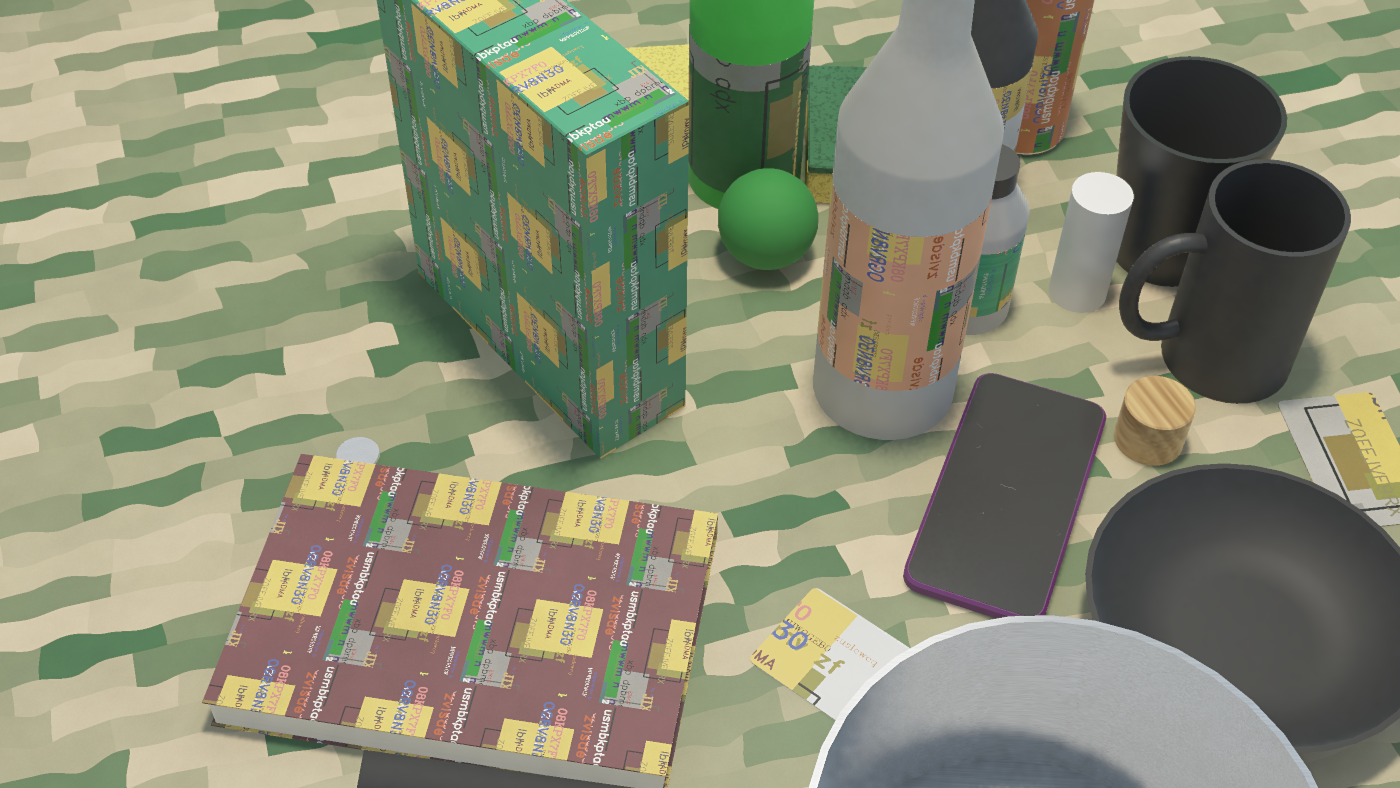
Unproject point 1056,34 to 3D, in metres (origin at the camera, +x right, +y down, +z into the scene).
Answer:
(0.201, -0.203, 0.998)

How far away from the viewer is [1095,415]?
0.931m

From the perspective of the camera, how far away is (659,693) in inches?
31.68

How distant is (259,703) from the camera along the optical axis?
79.8cm

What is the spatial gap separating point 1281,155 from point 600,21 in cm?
43.6

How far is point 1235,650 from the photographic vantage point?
2.769 feet

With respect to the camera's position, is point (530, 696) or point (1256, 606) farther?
point (1256, 606)

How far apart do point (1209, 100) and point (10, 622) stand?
2.248ft

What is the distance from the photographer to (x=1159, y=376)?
91.9cm

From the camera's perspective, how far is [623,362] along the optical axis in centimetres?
87.5

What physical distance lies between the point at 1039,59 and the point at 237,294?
474 mm

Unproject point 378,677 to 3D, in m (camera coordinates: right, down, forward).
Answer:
(-0.147, 0.130, 0.808)

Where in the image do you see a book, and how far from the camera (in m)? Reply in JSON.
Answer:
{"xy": [470, 623], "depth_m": 0.827}

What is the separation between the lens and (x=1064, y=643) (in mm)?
732

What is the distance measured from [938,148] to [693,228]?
271 mm

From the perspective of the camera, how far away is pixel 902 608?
33.92 inches

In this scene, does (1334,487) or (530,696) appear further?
(1334,487)

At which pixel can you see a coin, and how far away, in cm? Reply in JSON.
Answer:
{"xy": [359, 450], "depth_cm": 91.7}
